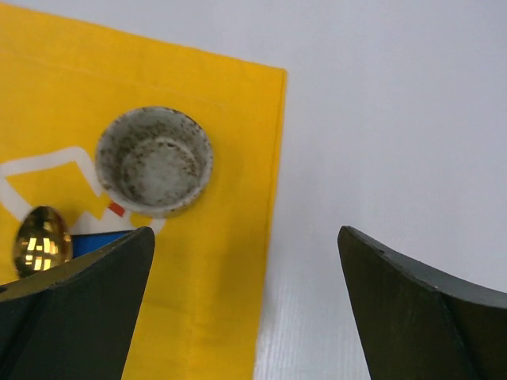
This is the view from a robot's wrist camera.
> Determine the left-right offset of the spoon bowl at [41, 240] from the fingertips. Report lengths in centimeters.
left by 12.4
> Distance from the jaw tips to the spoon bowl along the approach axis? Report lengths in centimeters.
1.7
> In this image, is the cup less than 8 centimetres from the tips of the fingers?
no
